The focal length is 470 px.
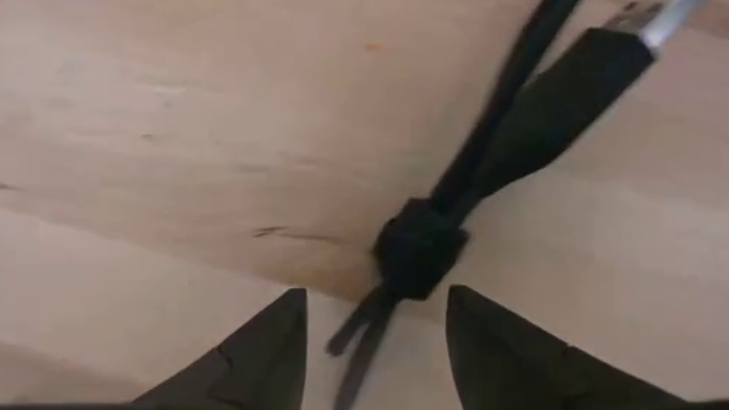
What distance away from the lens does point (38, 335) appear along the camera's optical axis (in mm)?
131

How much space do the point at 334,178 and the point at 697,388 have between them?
0.370 ft

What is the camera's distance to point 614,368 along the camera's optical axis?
0.230ft

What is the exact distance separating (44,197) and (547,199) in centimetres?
13.4

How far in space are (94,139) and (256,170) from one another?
0.04 m

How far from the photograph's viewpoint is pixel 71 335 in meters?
0.13

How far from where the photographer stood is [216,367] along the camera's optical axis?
0.06 meters

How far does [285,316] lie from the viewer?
83mm

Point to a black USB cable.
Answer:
[535,100]

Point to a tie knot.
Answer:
[417, 247]

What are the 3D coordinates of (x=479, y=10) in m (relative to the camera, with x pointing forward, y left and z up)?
(0.112, -0.026, 0.045)

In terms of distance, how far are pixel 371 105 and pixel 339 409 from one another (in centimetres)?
8.5

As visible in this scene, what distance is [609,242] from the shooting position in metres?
0.12

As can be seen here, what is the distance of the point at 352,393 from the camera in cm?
13.1

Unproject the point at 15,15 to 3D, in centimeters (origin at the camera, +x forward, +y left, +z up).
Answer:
(11.4, 8.8, 4.8)

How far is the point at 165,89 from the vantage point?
0.384 feet
